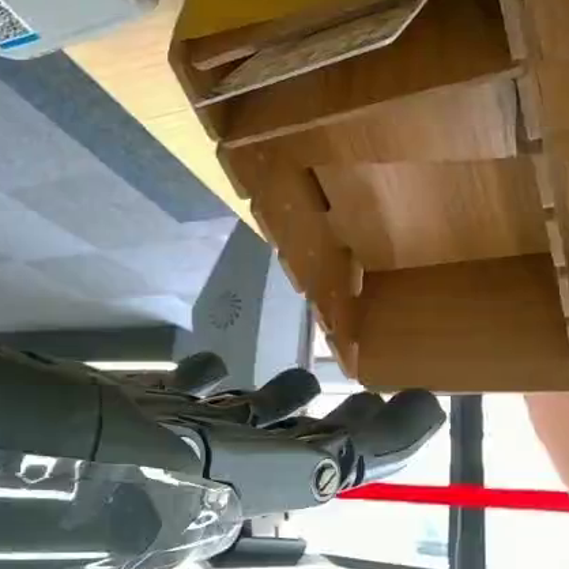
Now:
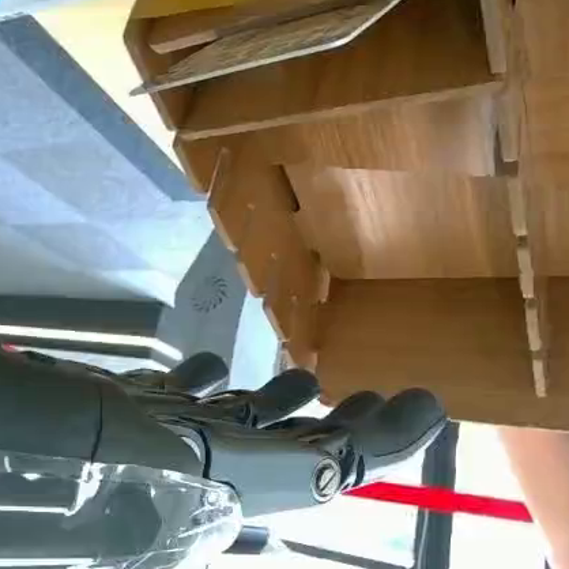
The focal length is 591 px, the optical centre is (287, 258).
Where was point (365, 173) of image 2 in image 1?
[392, 167]
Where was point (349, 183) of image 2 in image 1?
[377, 178]
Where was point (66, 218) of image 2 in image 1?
[75, 250]
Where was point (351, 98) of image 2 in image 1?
[383, 95]
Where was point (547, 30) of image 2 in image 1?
[557, 17]
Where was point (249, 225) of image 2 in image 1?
[288, 225]
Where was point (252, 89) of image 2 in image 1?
[287, 96]
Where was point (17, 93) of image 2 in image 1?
[19, 130]
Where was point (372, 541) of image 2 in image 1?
[406, 547]
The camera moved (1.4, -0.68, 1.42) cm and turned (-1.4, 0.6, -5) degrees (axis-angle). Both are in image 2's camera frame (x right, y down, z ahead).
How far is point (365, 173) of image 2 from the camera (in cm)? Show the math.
In image 1: (392, 167)
Lens distortion: small
Without the rotation = (392, 167) rotated by (1.4, -0.6, 5) degrees = (394, 162)
Disparity in x = 394 − 365 = 29 px
Pixels from centre = 394 − 287 = 107 px
Depth = (focal length × move right − pixels from centre × move ahead) ÷ disparity = (591 × 1.4 − 107 × 1.42) ÷ 29 = (827.4 − 151.94) ÷ 29 = 675.46 ÷ 29 = 23.3 cm
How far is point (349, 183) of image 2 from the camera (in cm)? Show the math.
In image 1: (377, 178)
Lens distortion: small
Without the rotation = (377, 178) rotated by (1.4, -0.6, 5) degrees = (378, 171)
Disparity in x = 378 − 349 = 29 px
Pixels from centre = 378 − 287 = 91 px
Depth = (focal length × move right − pixels from centre × move ahead) ÷ disparity = (591 × 1.4 − 91 × 1.42) ÷ 29 = (827.4 − 129.22) ÷ 29 = 698.18 ÷ 29 = 24.1 cm
